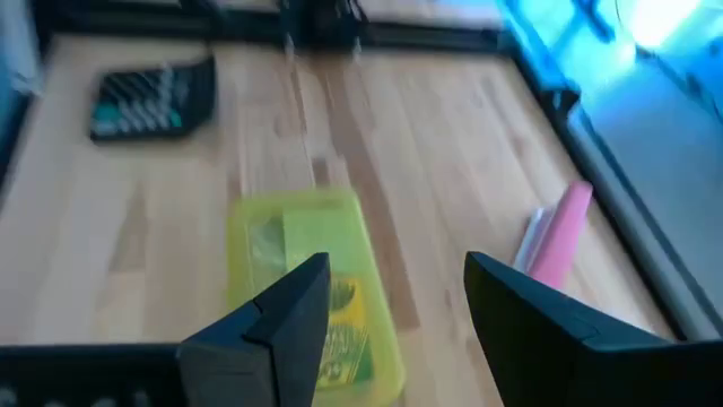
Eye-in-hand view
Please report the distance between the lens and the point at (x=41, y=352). 3.4 cm
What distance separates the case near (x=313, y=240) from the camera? 40.0 cm
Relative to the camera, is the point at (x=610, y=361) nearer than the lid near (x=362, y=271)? Yes
